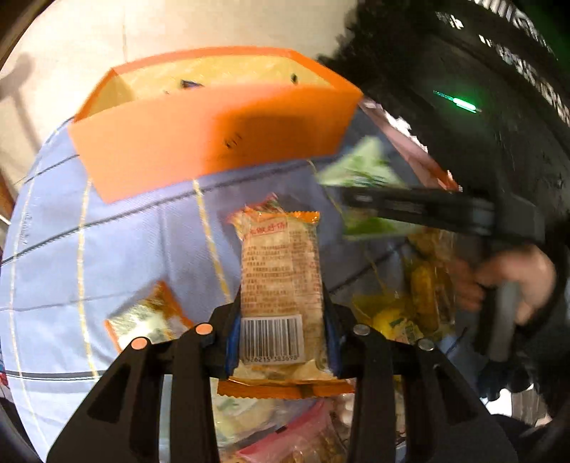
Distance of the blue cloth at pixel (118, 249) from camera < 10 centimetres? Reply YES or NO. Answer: NO
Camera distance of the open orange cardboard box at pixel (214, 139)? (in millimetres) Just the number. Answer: 205
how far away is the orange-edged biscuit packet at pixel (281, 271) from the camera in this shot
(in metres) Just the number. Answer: 0.103
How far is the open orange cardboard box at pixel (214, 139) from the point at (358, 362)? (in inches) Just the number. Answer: 8.8
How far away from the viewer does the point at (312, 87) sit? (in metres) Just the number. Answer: 0.194
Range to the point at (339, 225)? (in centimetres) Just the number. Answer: 24.3
